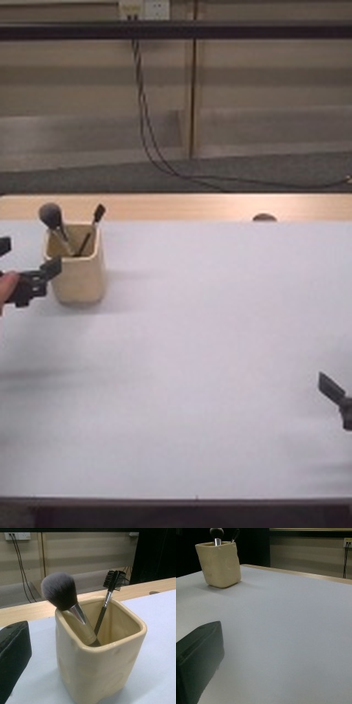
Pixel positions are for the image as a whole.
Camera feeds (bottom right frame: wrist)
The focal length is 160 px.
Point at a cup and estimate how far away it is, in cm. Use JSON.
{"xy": [219, 563], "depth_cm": 39.5}
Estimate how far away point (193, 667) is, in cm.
6.3
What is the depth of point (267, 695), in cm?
16.7
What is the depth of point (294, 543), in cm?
158.0
